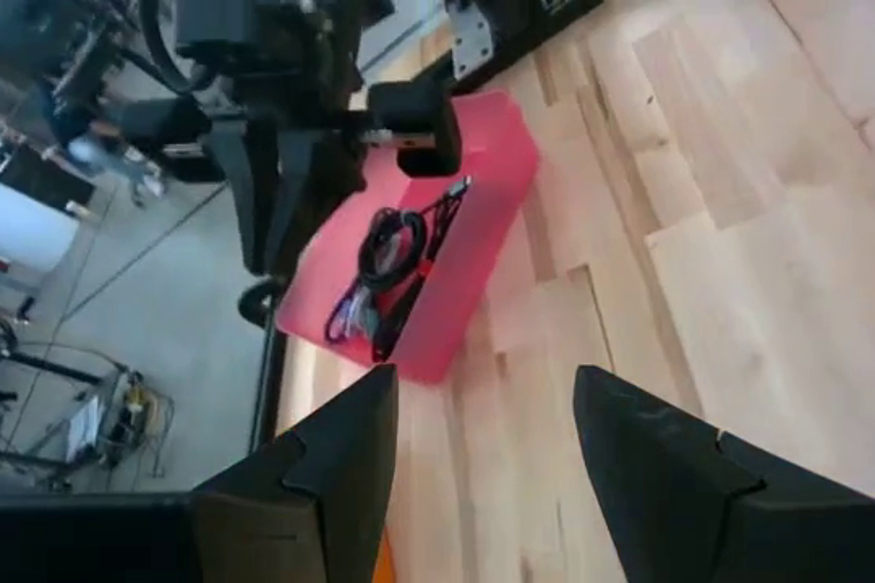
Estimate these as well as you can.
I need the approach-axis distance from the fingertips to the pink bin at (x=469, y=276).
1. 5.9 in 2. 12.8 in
2. 12.8 in
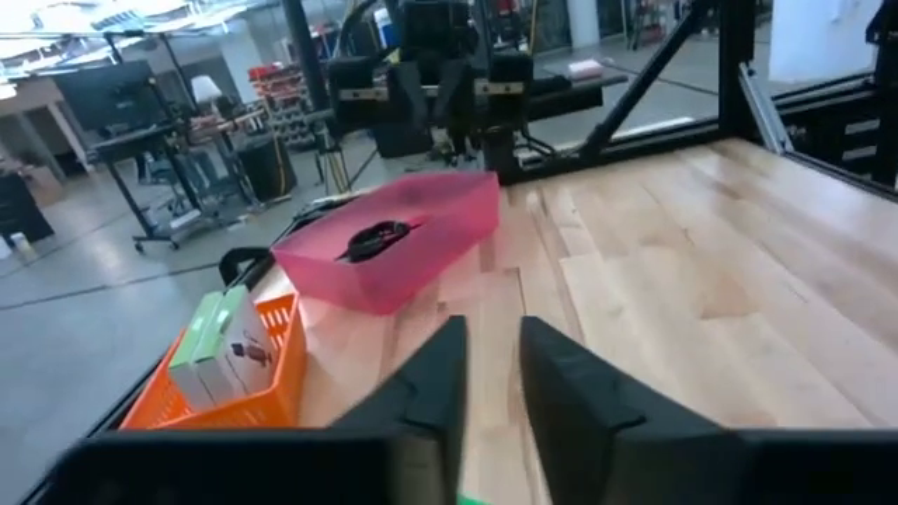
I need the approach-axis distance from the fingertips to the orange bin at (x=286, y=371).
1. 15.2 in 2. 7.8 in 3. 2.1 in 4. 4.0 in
2. 7.8 in
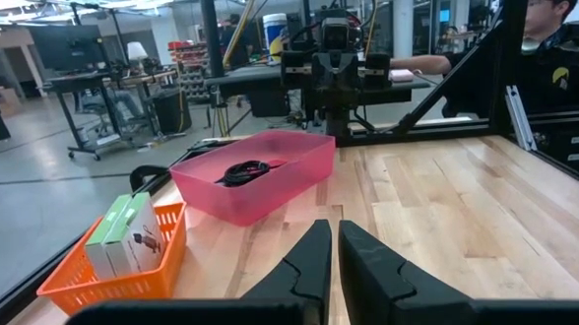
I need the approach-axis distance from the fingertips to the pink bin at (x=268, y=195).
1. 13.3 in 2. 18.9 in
1. 13.3 in
